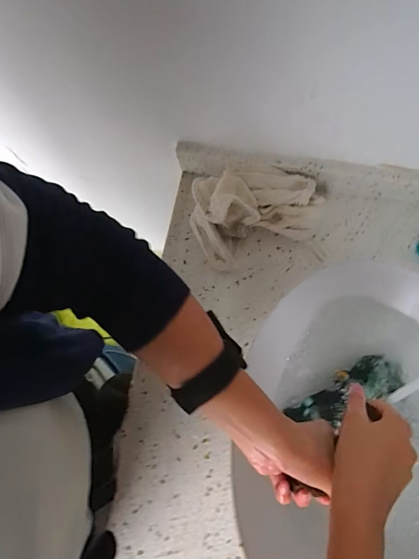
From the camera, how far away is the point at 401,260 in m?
0.436

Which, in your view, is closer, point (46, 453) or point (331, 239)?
point (46, 453)

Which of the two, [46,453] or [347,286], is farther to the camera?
[347,286]

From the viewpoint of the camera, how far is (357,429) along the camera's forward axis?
12.75 inches

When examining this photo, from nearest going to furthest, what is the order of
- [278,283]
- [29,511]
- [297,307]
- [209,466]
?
1. [29,511]
2. [209,466]
3. [278,283]
4. [297,307]

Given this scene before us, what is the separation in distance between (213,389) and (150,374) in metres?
0.139

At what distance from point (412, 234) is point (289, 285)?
179mm

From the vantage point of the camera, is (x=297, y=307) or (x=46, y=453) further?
(x=297, y=307)

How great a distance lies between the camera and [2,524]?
0.654ft

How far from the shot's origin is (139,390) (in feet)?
1.380

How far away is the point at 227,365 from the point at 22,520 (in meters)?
0.159

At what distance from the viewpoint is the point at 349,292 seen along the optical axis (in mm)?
502

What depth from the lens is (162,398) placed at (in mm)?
417

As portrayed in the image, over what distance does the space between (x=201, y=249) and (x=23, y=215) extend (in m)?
0.264

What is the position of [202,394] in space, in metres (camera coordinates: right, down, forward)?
(-0.003, 0.092, 0.306)

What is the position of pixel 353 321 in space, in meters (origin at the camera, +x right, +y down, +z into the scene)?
(0.219, 0.060, 0.517)

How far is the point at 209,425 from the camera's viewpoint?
1.330 feet

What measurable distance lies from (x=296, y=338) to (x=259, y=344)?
55mm

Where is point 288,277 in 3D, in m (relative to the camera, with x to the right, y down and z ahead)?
(0.103, -0.006, 0.436)

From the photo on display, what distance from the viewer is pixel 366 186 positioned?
430mm

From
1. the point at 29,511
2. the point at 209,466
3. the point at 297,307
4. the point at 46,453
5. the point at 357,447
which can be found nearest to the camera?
the point at 29,511

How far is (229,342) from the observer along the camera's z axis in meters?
0.335

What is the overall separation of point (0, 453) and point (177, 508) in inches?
9.65
